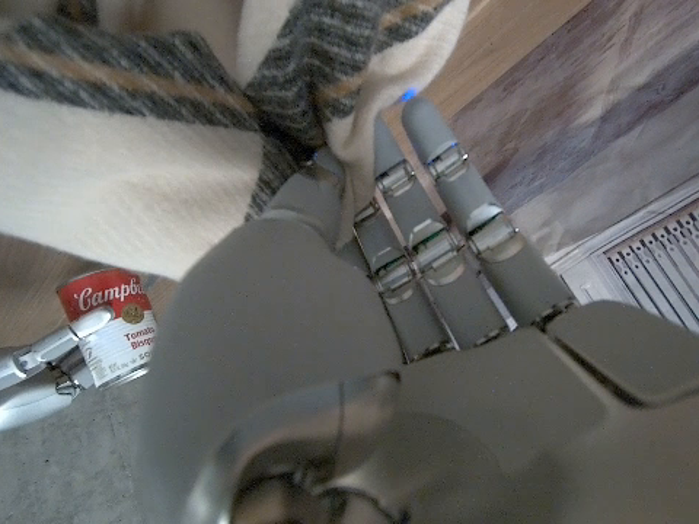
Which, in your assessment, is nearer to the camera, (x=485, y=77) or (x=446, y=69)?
(x=446, y=69)

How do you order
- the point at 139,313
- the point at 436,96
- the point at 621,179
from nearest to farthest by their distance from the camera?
1. the point at 139,313
2. the point at 621,179
3. the point at 436,96

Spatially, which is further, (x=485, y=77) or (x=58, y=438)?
(x=58, y=438)

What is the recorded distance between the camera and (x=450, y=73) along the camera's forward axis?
1.438 feet

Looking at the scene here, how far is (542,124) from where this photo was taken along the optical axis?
45.2cm

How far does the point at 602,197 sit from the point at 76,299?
60.5 cm

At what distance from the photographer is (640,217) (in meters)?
0.374

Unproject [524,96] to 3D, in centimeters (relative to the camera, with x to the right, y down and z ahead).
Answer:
(26.8, -23.1, 47.4)

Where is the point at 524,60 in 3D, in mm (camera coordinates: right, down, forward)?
(270, -284, 479)

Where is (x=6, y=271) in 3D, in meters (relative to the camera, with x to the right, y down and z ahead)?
(-0.391, 0.011, 0.415)

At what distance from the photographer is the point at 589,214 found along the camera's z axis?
1.335 ft

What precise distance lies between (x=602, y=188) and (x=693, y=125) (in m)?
0.108

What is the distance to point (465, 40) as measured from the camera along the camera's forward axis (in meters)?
0.394

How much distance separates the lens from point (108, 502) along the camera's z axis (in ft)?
2.558

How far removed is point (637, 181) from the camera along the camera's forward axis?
378mm

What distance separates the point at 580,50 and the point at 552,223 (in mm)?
228

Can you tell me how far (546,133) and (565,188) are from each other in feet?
0.267

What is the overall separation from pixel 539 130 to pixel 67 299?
59.6 cm

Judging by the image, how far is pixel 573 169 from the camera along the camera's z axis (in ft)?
1.388

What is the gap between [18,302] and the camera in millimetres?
479

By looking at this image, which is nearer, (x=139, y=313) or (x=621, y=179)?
(x=139, y=313)

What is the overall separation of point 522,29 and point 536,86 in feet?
0.258

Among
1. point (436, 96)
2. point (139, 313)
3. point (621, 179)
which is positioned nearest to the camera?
point (139, 313)
